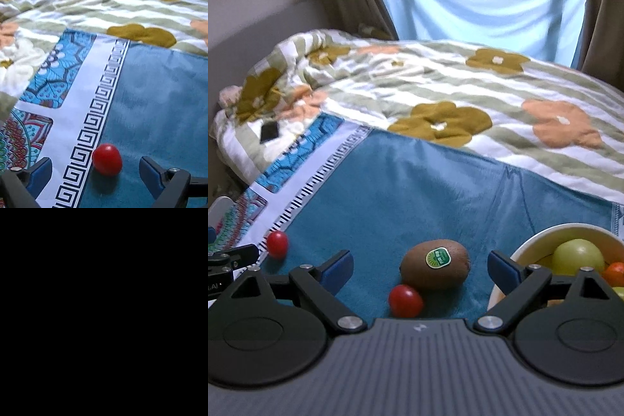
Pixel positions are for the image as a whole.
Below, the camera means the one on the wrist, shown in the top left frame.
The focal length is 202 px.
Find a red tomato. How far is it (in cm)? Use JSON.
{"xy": [107, 163], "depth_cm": 20.5}
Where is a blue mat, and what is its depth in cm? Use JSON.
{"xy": [167, 101], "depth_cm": 27.4}
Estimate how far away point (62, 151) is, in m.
0.235
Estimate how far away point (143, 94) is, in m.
0.282
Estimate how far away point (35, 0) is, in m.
0.882
